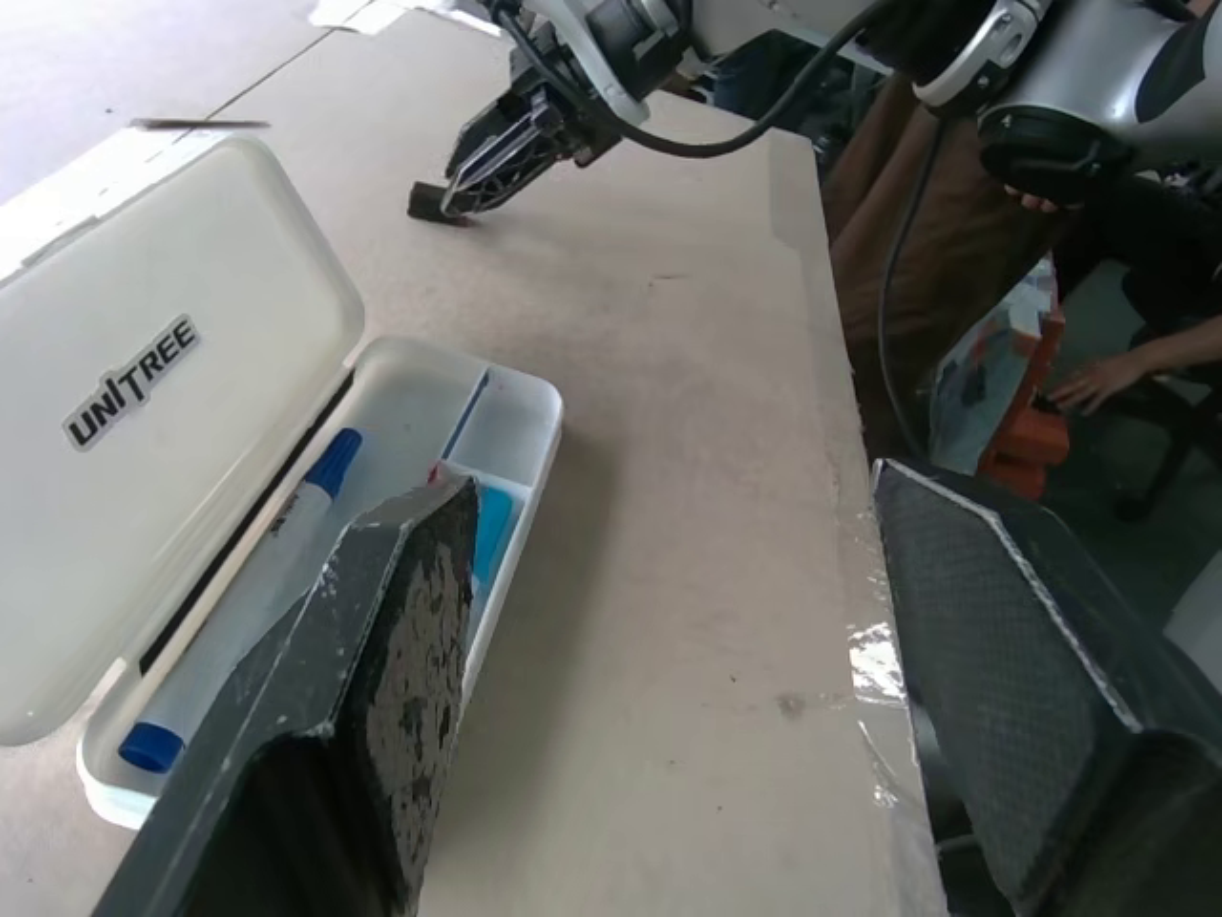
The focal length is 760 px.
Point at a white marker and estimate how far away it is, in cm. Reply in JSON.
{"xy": [273, 577], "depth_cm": 22.8}
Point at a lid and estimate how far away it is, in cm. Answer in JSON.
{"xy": [180, 333], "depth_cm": 22.4}
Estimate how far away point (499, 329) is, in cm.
35.2
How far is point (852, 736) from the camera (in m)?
0.249
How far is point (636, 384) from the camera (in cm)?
35.1
